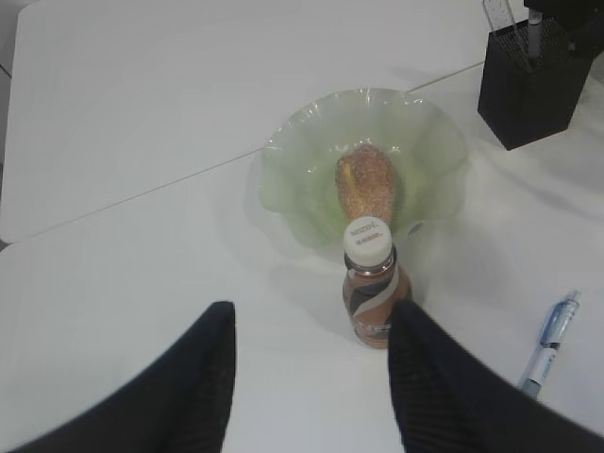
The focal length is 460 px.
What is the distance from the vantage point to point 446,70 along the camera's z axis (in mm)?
612

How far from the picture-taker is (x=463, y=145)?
0.48 m

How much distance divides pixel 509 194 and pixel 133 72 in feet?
1.94

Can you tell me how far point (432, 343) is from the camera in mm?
94

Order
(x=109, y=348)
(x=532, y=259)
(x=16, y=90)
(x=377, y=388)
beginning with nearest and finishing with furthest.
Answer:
(x=377, y=388) < (x=532, y=259) < (x=109, y=348) < (x=16, y=90)

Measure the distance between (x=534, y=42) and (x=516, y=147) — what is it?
11.0 centimetres

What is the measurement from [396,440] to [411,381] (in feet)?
1.08

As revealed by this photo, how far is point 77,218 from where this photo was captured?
0.60m

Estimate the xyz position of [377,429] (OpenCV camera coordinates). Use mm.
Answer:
(63, 184, 393)

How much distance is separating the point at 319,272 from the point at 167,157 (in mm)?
282

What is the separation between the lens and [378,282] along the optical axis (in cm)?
33.2

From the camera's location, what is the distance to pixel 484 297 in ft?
1.43

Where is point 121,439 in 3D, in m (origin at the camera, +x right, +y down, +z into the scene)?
(-0.025, 0.031, 0.064)

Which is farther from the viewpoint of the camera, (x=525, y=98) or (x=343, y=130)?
(x=343, y=130)

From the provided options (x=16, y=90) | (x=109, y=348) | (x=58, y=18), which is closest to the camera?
(x=109, y=348)

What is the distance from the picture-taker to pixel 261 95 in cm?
65.9

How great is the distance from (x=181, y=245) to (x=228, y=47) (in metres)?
0.36

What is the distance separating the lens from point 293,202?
20.03 inches

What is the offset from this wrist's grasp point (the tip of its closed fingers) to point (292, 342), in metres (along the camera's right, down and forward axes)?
(-0.013, 0.095, 0.330)

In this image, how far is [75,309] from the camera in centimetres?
52.4

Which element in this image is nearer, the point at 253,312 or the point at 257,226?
the point at 253,312

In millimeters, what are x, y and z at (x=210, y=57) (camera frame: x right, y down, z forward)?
(-144, -242, 731)

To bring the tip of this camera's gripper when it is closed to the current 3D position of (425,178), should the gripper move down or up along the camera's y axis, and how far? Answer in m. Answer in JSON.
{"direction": "up", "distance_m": 0.068}

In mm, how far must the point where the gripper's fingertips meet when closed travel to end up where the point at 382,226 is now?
201

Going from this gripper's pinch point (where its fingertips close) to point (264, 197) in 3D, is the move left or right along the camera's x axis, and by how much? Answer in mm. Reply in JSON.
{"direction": "left", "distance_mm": 43}

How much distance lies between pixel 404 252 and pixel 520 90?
7.64 inches

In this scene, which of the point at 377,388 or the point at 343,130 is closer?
the point at 377,388
